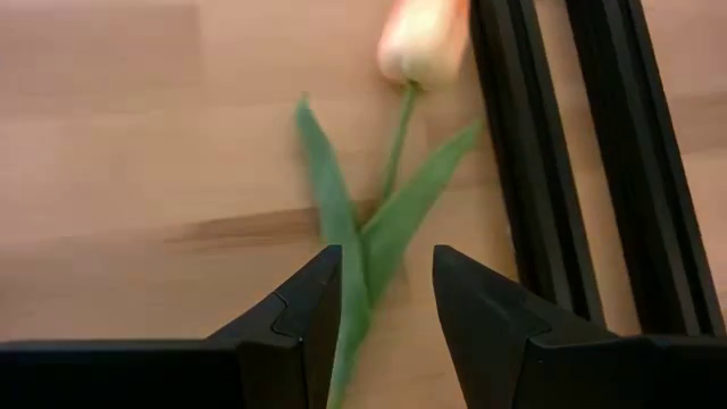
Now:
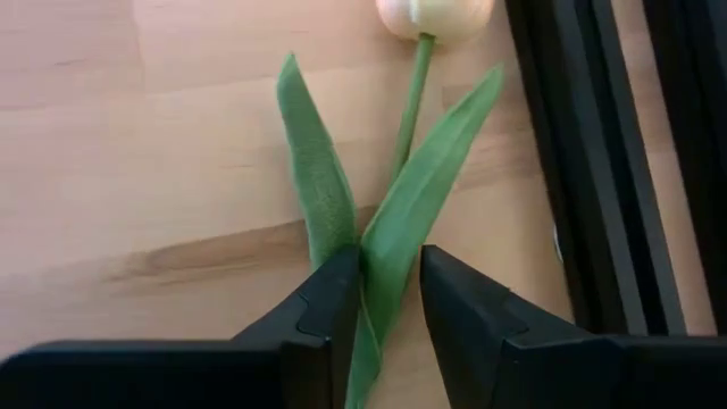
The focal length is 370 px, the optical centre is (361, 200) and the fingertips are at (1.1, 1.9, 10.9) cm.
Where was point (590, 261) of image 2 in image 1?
[533, 252]
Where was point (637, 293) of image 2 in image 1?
[566, 277]
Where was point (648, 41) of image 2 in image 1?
[580, 92]
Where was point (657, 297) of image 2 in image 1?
[581, 281]
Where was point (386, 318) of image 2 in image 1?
[379, 289]
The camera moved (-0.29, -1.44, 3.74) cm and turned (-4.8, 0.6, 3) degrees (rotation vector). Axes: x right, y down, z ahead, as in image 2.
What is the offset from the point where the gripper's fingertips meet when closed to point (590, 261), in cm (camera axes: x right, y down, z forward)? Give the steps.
In image 1: (533, 252)
Lens distortion: small
Corrected for the turn = (533, 252) rotated by (4.8, -0.6, -3) degrees = (529, 212)
Disparity in x = 529 − 590 = -61 px
Pixels from centre = 529 − 361 = 168 px
Depth = (focal length × move right − pixels from centre × move ahead) / disparity = (370 × (-0.29) − 168 × 3.74) / (-61) = (-107.3 − 628.32) / (-61) = -735.62 / (-61) = 12.1 cm
Right of the camera = (x − centre x) × depth / focal length = (590 − 361) × 12.1 / 370 = 7.5 cm
Down from the camera = (y − centre y) × depth / focal length = (261 − 200) × 12.1 / 370 = 2.0 cm
Offset = (right, down, depth) − fingertips = (7.5, 2.0, 12.1) − (1.1, 1.9, 10.9) = (6.4, 0.1, 1.2) cm
Between the fingers? no
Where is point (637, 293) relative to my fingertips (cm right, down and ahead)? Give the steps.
In image 1: (566, 277)
Lens distortion: small
Corrected for the turn = (566, 277) rotated by (4.8, -0.6, -3) degrees = (561, 234)
Disparity in x = 561 − 637 = -76 px
Pixels from centre = 561 − 361 = 200 px
Depth = (focal length × move right − pixels from centre × move ahead) / disparity = (370 × (-0.29) − 200 × 3.74) / (-76) = (-107.3 − 748) / (-76) = -855.3 / (-76) = 11.3 cm
Right of the camera ≈ 8.6 cm
Down from the camera ≈ 2.9 cm
Offset = (right, down, depth) − fingertips = (8.6, 2.9, 11.3) − (1.1, 1.9, 10.9) = (7.5, 1.0, 0.4) cm
Between the fingers? no
